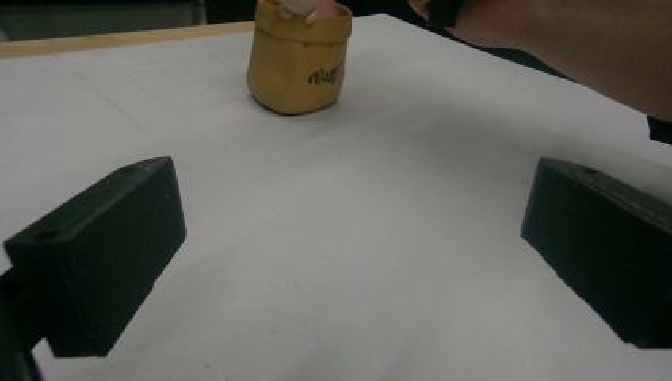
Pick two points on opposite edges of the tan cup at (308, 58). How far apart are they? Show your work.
Actual size ≈ 7.6 cm
Edge pixels: (251, 51), (344, 63)
Size in pixels = √((344 − 251)² + (63 − 51)²) = 94 px
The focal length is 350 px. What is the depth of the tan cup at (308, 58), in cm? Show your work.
Distance from the camera = focal length × actual size ÷ size in pixels = 350 × 7.6 ÷ 94 = 28.3 cm
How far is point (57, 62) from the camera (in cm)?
29.8
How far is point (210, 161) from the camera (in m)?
0.225
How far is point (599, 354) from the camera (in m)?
0.159
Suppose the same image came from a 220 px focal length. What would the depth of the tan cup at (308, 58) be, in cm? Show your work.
Distance from the camera = focal length × actual size ÷ size in pixels = 220 × 7.6 ÷ 94 = 17.8 cm
